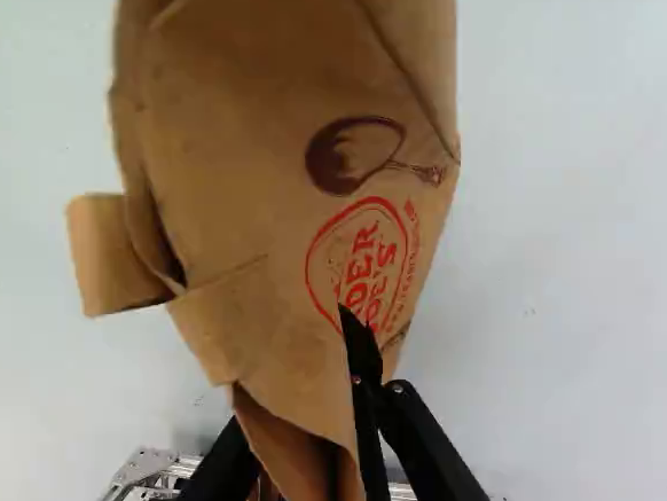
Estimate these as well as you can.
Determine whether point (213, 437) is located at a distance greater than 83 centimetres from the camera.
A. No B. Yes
A. No

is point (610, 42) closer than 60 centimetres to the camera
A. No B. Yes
B. Yes

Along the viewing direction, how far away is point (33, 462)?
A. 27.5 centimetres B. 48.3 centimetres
B. 48.3 centimetres

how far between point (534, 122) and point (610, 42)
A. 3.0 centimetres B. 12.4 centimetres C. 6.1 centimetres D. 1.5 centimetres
B. 12.4 centimetres

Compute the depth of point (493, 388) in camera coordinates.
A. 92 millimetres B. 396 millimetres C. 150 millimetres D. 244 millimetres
B. 396 millimetres

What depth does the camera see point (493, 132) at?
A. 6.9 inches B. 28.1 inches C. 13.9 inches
C. 13.9 inches

